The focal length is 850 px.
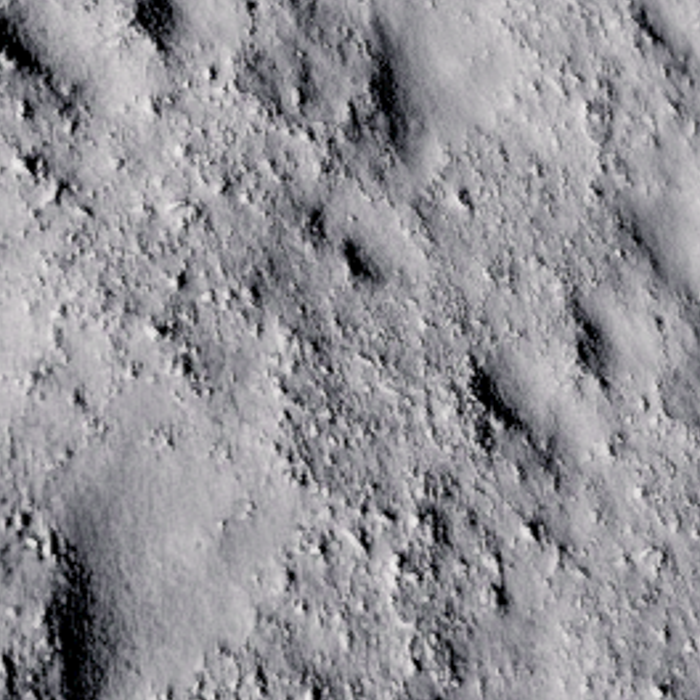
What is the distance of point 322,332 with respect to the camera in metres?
5.75

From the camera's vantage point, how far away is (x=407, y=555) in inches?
228

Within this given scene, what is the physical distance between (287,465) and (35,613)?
1626 millimetres

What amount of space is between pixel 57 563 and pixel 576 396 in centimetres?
383

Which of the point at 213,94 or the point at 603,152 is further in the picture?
the point at 603,152

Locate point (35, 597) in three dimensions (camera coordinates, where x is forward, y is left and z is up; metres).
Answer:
(4.71, 1.68, -1.25)

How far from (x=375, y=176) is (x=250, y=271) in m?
1.29

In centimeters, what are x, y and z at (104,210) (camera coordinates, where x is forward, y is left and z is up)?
(517, 156, 89)

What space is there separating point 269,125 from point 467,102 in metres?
1.83

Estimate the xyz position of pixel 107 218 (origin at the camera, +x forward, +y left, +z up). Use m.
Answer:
(5.17, 1.54, 0.84)

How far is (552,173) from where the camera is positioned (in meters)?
7.01

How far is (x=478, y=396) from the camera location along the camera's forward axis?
6.26m

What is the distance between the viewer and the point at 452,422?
241 inches

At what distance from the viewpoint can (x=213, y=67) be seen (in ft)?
18.7

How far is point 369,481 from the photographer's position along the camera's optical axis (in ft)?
18.8

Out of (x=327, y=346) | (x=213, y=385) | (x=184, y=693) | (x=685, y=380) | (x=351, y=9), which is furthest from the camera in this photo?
(x=685, y=380)

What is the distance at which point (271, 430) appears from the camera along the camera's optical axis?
547cm

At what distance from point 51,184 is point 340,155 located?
2107 mm

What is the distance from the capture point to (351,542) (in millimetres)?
5611

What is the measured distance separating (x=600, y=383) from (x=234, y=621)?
3.27m

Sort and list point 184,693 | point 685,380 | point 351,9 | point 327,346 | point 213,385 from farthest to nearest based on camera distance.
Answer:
point 685,380, point 351,9, point 327,346, point 213,385, point 184,693

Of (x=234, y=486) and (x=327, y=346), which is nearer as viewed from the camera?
(x=234, y=486)

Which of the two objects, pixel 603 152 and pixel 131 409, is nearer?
pixel 131 409
